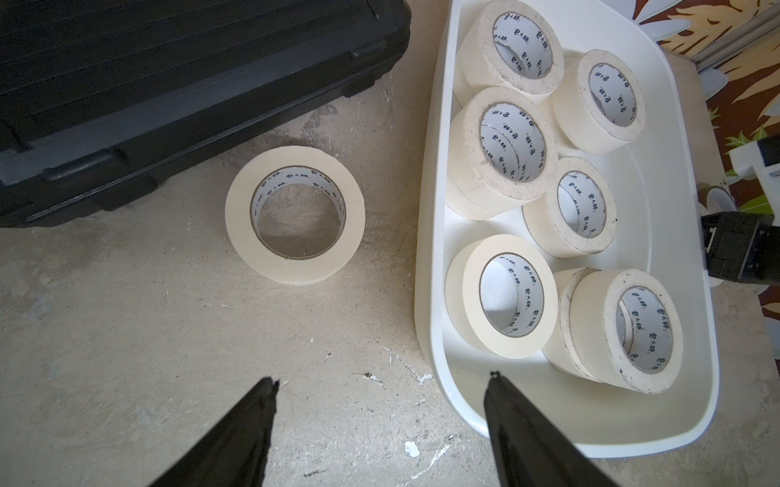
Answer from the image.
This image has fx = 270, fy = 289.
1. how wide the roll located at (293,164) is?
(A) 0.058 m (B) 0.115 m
(B)
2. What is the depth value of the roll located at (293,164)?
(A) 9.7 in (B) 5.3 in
(A)
